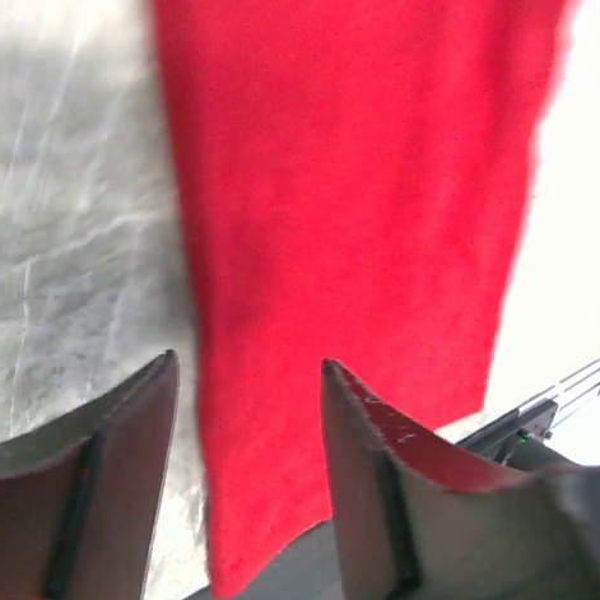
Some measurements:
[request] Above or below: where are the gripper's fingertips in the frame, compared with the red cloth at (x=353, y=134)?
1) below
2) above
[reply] 1)
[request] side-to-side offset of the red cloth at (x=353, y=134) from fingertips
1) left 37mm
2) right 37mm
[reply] 2)
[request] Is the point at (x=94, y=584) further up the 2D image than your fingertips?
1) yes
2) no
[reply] 2)
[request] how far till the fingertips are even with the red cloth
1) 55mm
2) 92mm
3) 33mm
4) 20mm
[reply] 2)
